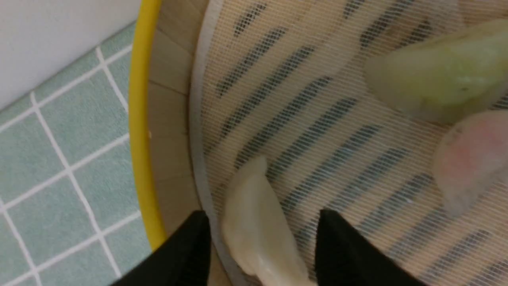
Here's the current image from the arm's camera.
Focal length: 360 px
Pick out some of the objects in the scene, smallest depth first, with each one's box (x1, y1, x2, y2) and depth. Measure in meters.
- pale green vegetable: [365, 19, 508, 123]; 0.125 m
- pink radish: [433, 110, 508, 216]; 0.125 m
- pale orange vegetable: [222, 157, 316, 286]; 0.139 m
- striped beige cloth: [190, 0, 508, 286]; 0.149 m

